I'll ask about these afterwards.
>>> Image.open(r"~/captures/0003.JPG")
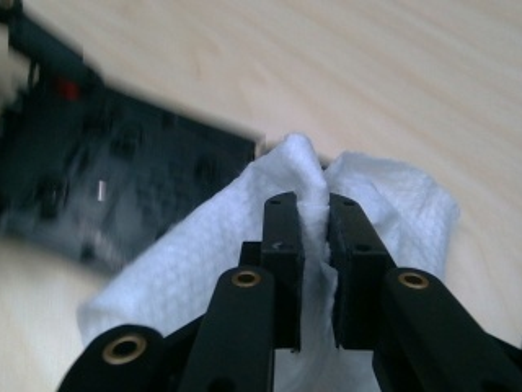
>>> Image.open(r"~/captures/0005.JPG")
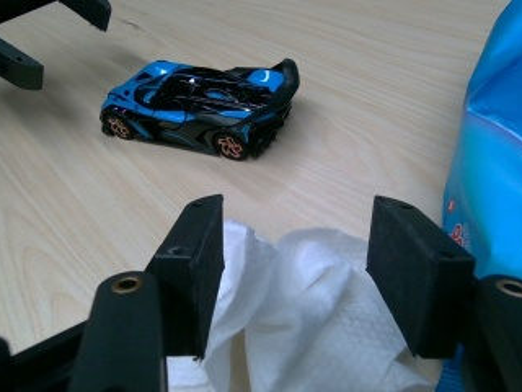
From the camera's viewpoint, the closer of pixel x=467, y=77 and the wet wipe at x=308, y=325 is the wet wipe at x=308, y=325.
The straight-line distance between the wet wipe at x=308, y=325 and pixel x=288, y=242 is 3.9 cm.
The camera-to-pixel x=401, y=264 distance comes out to 8.2 cm.
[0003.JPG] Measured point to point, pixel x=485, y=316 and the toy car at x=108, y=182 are 14.2 cm apart.
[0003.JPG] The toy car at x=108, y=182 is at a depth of 12.2 cm.
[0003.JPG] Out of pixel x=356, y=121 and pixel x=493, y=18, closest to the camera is pixel x=356, y=121.
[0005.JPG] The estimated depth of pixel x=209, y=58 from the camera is 31.9 cm.
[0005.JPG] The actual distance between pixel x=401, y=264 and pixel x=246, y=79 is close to 18.2 cm.
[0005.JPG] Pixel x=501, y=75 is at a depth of 15.8 cm.
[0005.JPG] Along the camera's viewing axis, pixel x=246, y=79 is 23.3 cm out.
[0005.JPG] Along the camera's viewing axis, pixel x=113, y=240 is 19.8 cm out.
